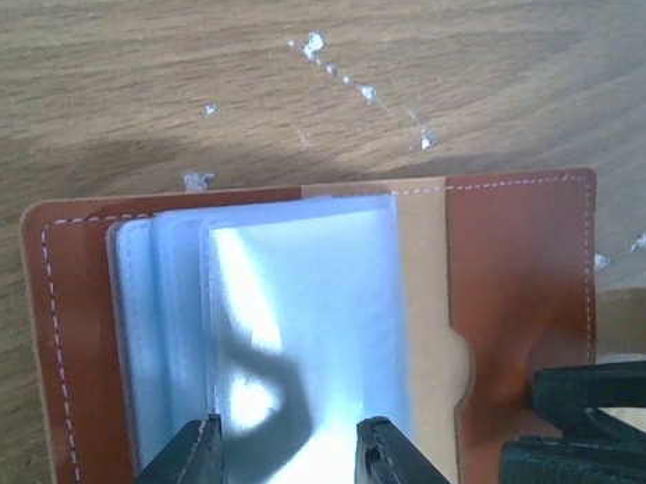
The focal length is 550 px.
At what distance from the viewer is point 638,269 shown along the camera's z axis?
0.646 feet

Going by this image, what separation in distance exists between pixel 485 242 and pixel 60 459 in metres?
0.116

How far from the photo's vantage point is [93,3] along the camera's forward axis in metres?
0.106

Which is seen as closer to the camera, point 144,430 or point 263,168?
point 144,430

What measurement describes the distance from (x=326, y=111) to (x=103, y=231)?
0.200 ft

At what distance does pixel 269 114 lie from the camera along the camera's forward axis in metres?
0.126

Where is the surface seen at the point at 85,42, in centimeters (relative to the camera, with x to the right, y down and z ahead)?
(-4.7, -4.0, 10.6)

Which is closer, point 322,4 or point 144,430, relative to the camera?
point 144,430

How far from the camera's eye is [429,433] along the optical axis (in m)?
0.147

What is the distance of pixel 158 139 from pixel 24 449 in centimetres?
6.7

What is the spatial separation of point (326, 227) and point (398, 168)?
0.045m

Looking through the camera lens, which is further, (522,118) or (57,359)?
(522,118)

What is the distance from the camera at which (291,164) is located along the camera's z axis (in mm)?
129

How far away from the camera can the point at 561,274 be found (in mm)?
169

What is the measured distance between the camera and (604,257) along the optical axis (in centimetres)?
18.7

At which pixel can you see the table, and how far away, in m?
(259, 29), 0.125 m

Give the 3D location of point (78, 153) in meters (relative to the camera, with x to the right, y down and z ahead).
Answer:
(-0.048, -0.017, 0.105)

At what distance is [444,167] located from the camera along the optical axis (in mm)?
152
